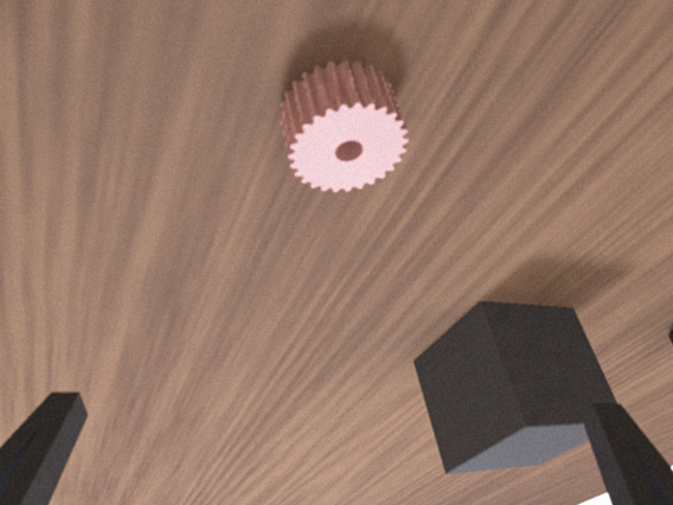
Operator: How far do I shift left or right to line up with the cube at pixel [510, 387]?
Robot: Right 56 mm.
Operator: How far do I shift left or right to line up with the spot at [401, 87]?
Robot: Right 13 mm.
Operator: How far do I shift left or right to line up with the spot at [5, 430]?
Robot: Left 134 mm.
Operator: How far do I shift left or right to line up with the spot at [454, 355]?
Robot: Right 41 mm.
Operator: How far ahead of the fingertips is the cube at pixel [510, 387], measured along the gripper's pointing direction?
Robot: 74 mm.
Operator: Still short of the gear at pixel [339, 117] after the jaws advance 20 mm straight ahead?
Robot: Yes.
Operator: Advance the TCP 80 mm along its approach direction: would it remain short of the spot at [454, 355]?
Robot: Yes.
